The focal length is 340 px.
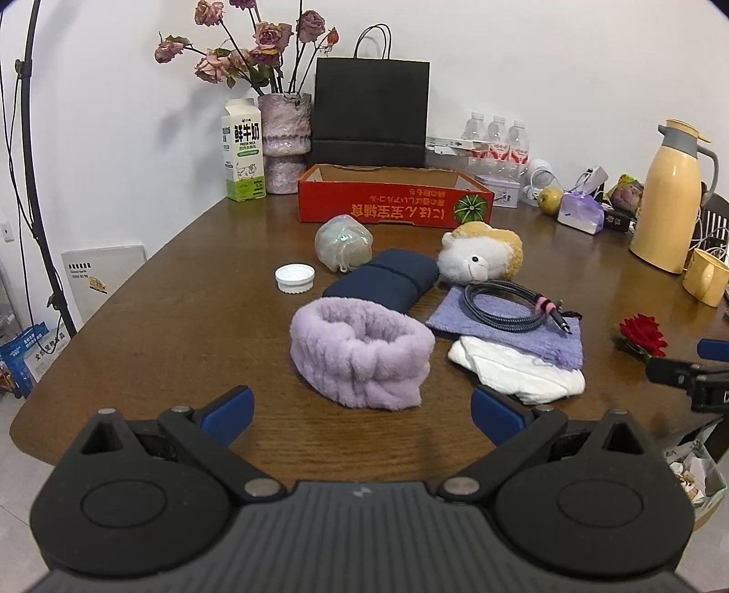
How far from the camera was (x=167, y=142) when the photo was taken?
0.768m

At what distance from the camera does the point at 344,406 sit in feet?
0.731

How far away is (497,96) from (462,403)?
0.866 m

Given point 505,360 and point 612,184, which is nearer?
point 505,360

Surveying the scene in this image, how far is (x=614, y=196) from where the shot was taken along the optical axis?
0.807 metres

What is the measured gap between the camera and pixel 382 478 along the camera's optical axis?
175mm

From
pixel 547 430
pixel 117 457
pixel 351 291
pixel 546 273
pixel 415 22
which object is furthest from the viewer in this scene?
pixel 415 22

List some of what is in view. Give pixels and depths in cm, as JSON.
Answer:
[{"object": "milk carton", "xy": [244, 151], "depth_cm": 66.1}, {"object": "lilac headband", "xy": [360, 351], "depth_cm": 19.3}, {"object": "tabletop", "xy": [182, 329], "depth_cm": 29.0}, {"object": "red box", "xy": [395, 200], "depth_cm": 54.0}]

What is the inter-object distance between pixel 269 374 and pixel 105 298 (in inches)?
45.34

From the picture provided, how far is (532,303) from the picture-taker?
32.8 centimetres

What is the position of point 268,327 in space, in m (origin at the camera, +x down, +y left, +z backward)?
(0.020, 0.085, -0.298)

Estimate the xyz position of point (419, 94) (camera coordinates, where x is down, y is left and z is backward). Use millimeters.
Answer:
(-468, -125, -648)

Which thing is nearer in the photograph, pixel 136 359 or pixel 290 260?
pixel 136 359

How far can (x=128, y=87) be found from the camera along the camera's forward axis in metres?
0.659

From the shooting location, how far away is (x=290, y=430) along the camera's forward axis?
7.99 inches

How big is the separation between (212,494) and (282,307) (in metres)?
0.283

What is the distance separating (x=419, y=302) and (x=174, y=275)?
303 mm

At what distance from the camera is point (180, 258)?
43.2 cm
